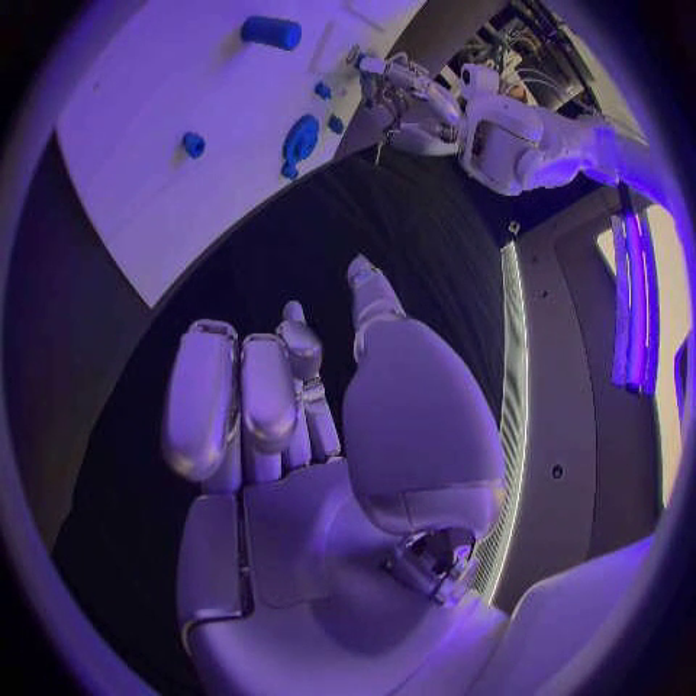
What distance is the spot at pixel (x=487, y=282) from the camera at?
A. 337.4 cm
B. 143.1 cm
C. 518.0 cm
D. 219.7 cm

B.

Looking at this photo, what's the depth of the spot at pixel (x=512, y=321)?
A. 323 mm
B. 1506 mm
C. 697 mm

B.

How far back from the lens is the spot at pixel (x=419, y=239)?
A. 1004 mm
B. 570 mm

A.

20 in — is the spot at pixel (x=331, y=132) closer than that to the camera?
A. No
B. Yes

B.

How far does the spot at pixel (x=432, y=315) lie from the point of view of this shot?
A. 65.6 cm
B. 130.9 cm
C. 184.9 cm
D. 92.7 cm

D.

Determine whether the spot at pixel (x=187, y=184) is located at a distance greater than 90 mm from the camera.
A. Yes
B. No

A.

